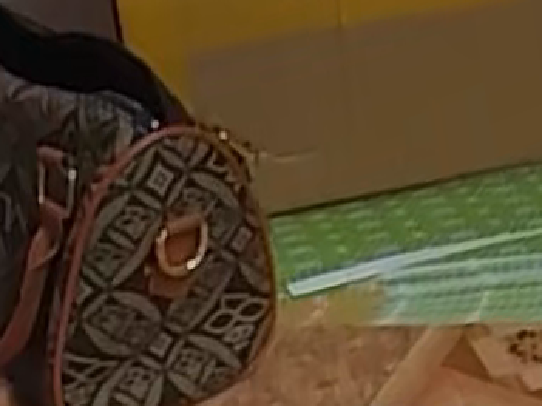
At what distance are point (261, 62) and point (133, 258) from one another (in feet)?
0.769

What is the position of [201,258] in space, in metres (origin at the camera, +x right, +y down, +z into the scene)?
(-0.034, 0.027, 0.589)

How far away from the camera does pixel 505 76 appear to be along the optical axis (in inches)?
32.06

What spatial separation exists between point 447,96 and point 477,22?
0.187ft

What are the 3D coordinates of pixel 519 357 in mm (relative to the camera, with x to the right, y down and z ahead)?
(129, 81, 648)

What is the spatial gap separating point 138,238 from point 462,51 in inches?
12.54

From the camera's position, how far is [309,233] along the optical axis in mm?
765

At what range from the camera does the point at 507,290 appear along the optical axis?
2.277 ft

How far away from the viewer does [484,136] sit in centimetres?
84.6

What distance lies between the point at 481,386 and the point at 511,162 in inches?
10.54

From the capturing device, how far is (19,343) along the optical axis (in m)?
0.626

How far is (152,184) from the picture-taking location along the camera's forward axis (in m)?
0.555

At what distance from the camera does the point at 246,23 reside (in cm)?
76.9

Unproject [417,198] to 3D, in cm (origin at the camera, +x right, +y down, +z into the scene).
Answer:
(9.4, -0.3, 79.5)

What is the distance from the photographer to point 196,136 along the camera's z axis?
0.566 meters

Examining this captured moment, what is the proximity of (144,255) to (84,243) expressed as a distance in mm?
29

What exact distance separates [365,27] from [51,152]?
0.256 m

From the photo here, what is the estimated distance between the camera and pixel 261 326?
2.110 ft
